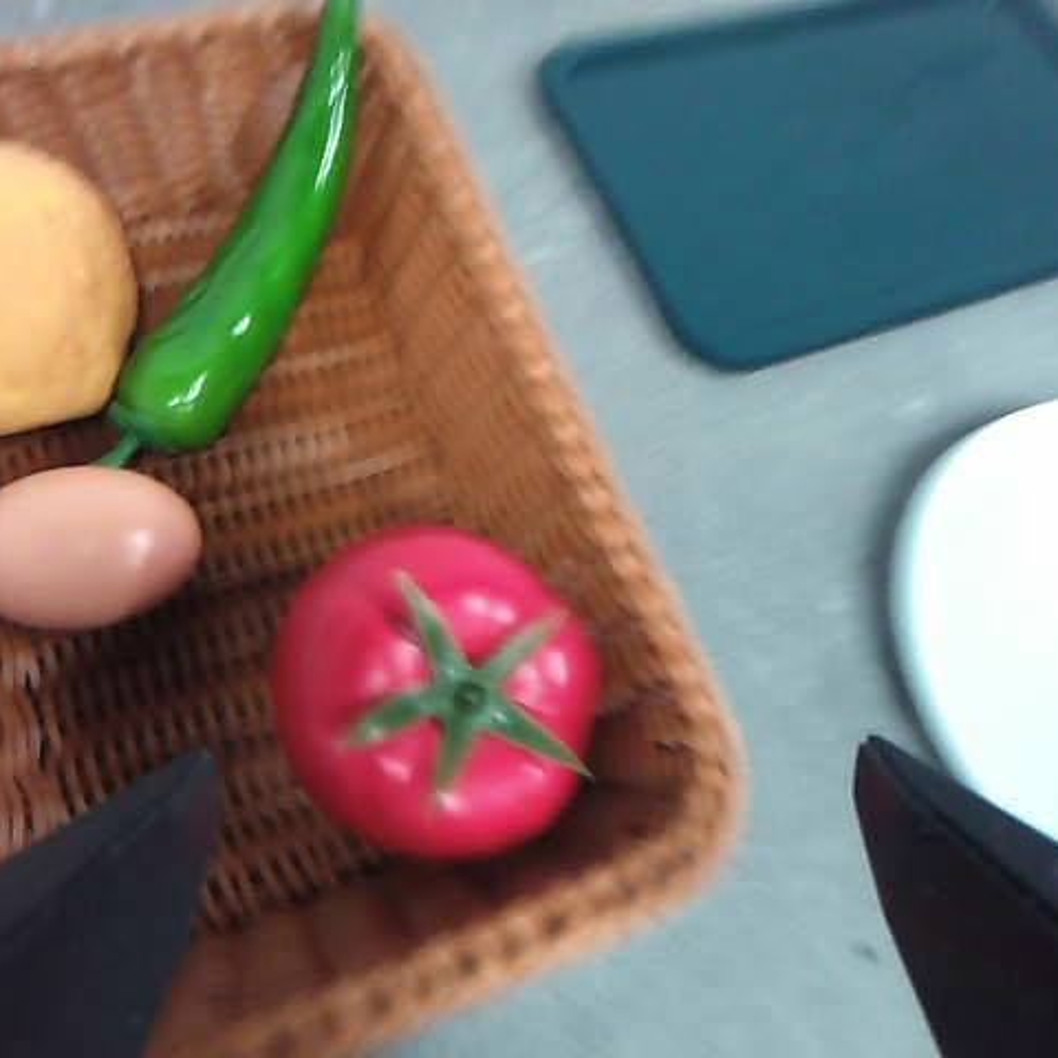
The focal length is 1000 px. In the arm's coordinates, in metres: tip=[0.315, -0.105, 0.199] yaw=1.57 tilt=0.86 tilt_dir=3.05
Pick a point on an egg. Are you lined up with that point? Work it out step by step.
Egg: at (76, 549)
Spot straight below the gripper: (499, 906)
Error right in the picture ≈ -0.109 m
Error up in the picture ≈ 0.087 m
Picture right, in the arm's axes = (cos(yaw), sin(yaw)) = (cos(1.57), sin(1.57)) = (0.001, 1.000)
Picture up, in the arm's axes = (-sin(yaw), cos(yaw)) = (-1.000, 0.001)
Move = error right × picture right + error up × picture up = -0.109 × (0.001, 1.000) + 0.087 × (-1.000, 0.001) = (-0.087, -0.109) m
Target = tip + move = (0.315, -0.105) + (-0.087, -0.109) = (0.228, -0.214) m
Distance to move = √((-0.087)² + (-0.109)²) = 0.139 m
Lined up (within 0.02 m)? 0.139 ≥ 0.02, so no
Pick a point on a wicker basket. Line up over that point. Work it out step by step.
Wicker basket: at (415, 397)
Spot straight below the gripper: (499, 906)
Error right in the picture ≈ -0.027 m
Error up in the picture ≈ 0.163 m
Picture right, in the arm's axes = (cos(yaw), sin(yaw)) = (cos(1.57), sin(1.57)) = (0.001, 1.000)
Picture up, in the arm's axes = (-sin(yaw), cos(yaw)) = (-1.000, 0.001)
Move = error right × picture right + error up × picture up = -0.027 × (0.001, 1.000) + 0.163 × (-1.000, 0.001) = (-0.163, -0.027) m
Target = tip + move = (0.315, -0.105) + (-0.163, -0.027) = (0.152, -0.132) m
Distance to move = √((-0.163)² + (-0.027)²) = 0.165 m
Already lined up (within 0.02 m)? 0.165 ≥ 0.02, so no
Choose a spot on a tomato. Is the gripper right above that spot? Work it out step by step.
Tomato: at (439, 682)
Spot straight below the gripper: (499, 906)
Error right in the picture ≈ -0.015 m
Error up in the picture ≈ 0.045 m
Picture right, in the arm's axes = (cos(yaw), sin(yaw)) = (cos(1.57), sin(1.57)) = (0.001, 1.000)
Picture up, in the arm's axes = (-sin(yaw), cos(yaw)) = (-1.000, 0.001)
Move = error right × picture right + error up × picture up = -0.015 × (0.001, 1.000) + 0.045 × (-1.000, 0.001) = (-0.045, -0.015) m
Target = tip + move = (0.315, -0.105) + (-0.045, -0.015) = (0.270, -0.120) m
Distance to move = √((-0.045)² + (-0.015)²) = 0.047 m
Lined up (within 0.02 m)? 0.047 ≥ 0.02, so no
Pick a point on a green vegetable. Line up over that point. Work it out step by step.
Green vegetable: at (199, 362)
Spot straight below the gripper: (499, 906)
Error right in the picture ≈ -0.088 m
Error up in the picture ≈ 0.150 m
Picture right, in the arm's axes = (cos(yaw), sin(yaw)) = (cos(1.57), sin(1.57)) = (0.001, 1.000)
Picture up, in the arm's axes = (-sin(yaw), cos(yaw)) = (-1.000, 0.001)
Move = error right × picture right + error up × picture up = -0.088 × (0.001, 1.000) + 0.150 × (-1.000, 0.001) = (-0.150, -0.088) m
Target = tip + move = (0.315, -0.105) + (-0.150, -0.088) = (0.165, -0.193) m
Distance to move = √((-0.150)² + (-0.088)²) = 0.174 m
Already lined up (within 0.02 m)? 0.174 ≥ 0.02, so no
